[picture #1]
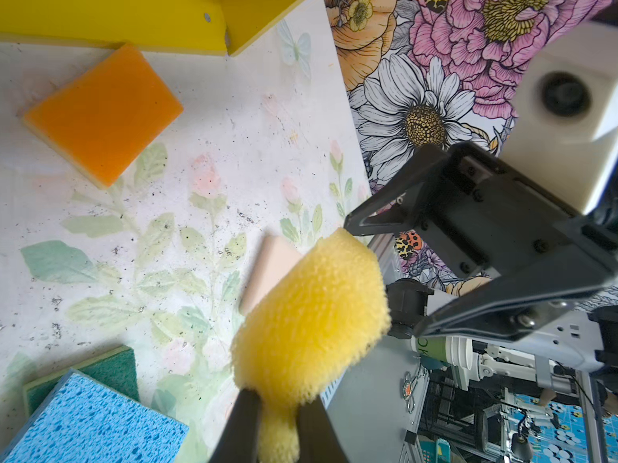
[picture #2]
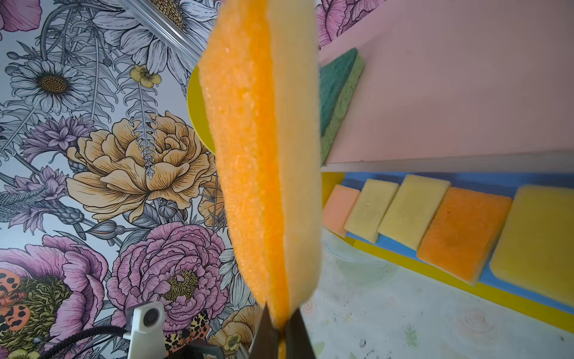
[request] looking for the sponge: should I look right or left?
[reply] right
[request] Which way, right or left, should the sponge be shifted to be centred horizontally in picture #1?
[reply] right
